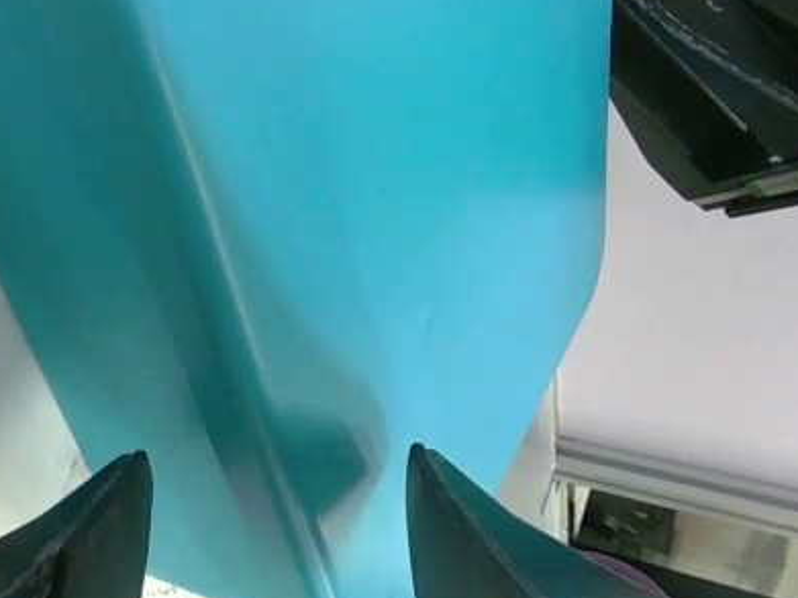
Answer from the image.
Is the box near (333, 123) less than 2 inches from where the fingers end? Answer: Nope.
